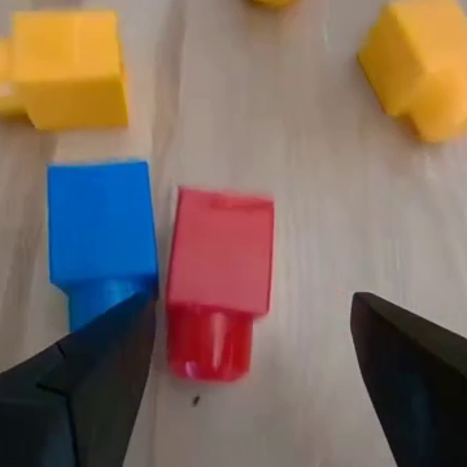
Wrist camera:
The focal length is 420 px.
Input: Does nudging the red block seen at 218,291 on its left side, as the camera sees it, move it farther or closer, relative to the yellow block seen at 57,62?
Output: Farther
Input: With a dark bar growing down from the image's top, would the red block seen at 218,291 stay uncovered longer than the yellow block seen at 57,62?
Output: Yes
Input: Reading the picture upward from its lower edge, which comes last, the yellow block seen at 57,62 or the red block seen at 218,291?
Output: The yellow block
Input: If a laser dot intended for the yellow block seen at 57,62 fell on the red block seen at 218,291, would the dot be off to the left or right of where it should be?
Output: Right
